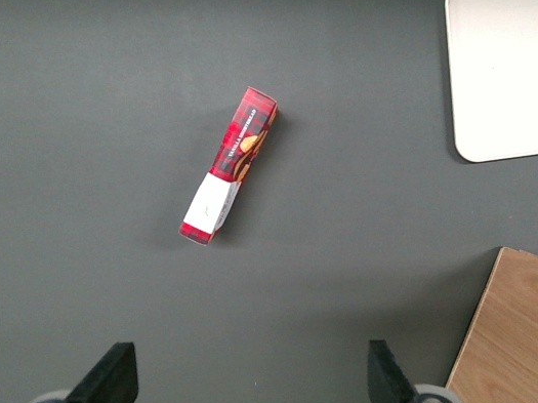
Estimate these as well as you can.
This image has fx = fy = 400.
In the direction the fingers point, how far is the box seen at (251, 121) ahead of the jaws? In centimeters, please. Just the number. 35.9
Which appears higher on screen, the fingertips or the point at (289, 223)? the point at (289, 223)
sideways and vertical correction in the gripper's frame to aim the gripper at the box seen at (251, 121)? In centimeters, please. 2.0 to the left, 11.4 up
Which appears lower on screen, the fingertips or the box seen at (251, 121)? the fingertips
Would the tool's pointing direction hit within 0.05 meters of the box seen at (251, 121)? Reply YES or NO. NO
